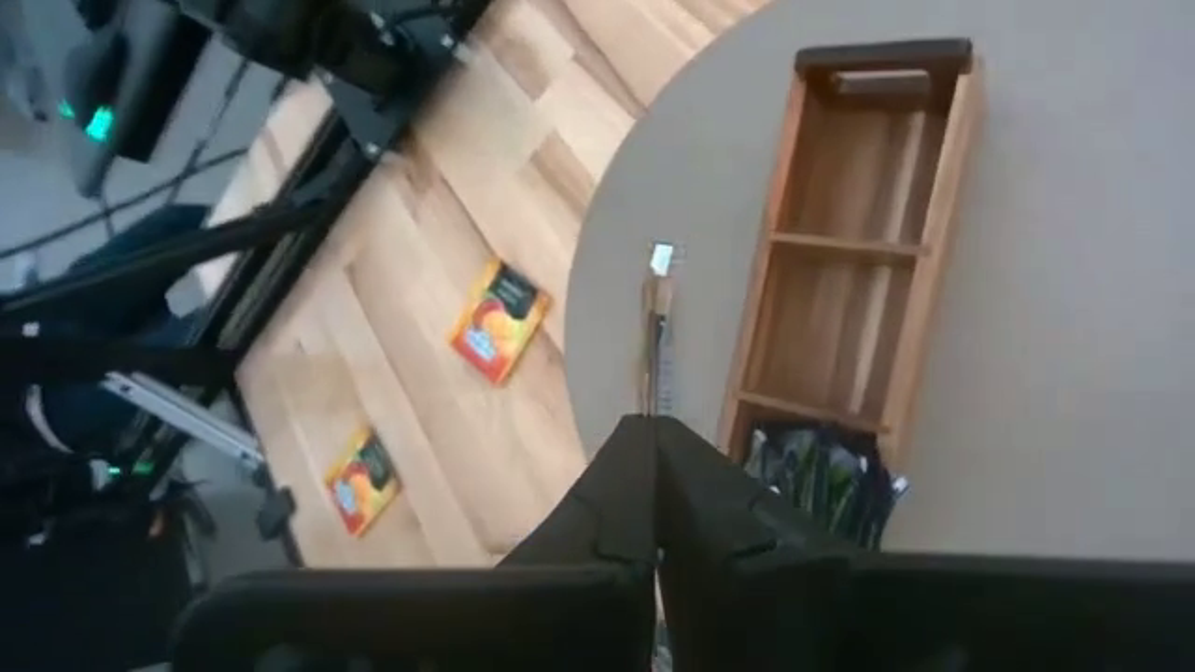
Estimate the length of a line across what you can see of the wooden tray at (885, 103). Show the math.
Real span ≈ 7.7 cm
Edge pixels: (764, 231), (943, 268)
Apparent span = √((943 − 764)² + (268 − 231)²) = 183 px
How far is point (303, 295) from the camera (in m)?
0.577
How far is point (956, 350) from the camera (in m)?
0.283
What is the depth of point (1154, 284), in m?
0.247
